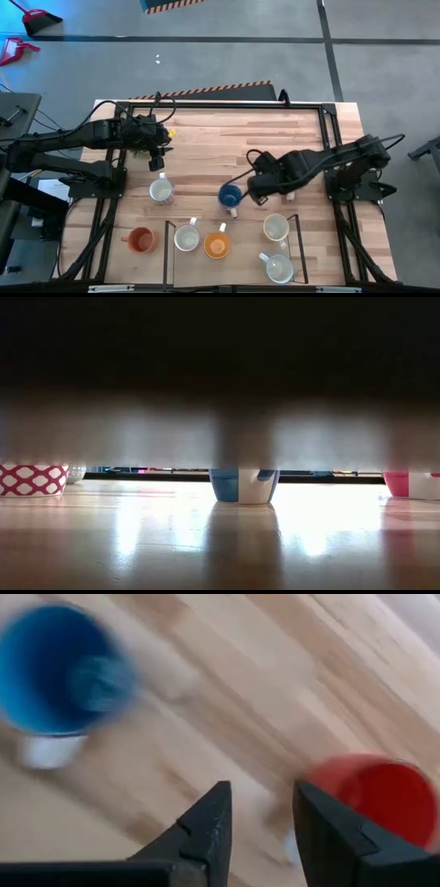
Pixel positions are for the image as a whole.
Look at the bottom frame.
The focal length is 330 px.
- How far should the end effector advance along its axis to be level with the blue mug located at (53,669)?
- 0.170 metres
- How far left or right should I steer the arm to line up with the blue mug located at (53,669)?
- 0.159 metres to the left
